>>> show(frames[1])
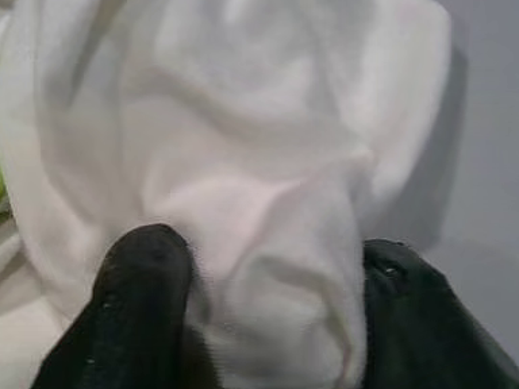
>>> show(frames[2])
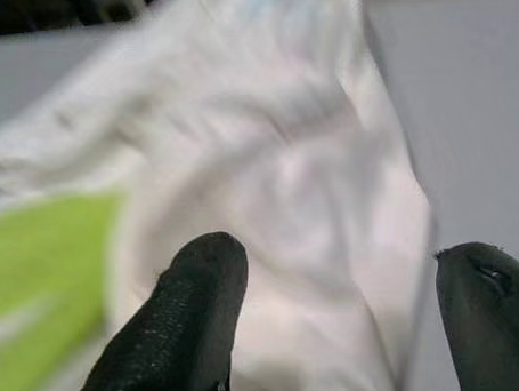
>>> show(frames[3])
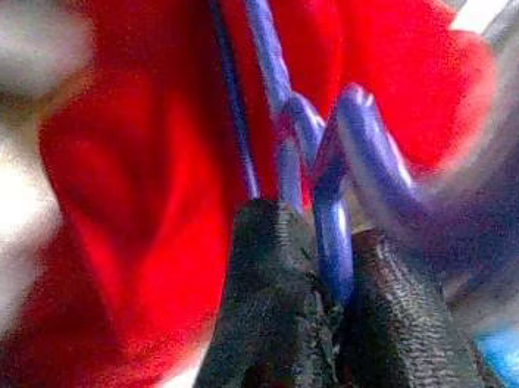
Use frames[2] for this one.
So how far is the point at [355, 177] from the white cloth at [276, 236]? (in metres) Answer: 0.044
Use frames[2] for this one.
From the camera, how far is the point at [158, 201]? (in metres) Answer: 0.160
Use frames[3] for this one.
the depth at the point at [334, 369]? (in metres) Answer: 0.066
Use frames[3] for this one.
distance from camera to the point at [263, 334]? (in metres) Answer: 0.063
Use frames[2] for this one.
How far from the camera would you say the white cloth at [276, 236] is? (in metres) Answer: 0.160
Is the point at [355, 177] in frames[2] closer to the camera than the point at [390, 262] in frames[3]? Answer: No
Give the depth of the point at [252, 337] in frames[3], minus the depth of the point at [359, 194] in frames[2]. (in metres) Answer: -0.115
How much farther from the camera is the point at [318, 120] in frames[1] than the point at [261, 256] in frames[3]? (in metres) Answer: 0.034
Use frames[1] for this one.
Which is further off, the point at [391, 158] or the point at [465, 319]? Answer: point at [391, 158]
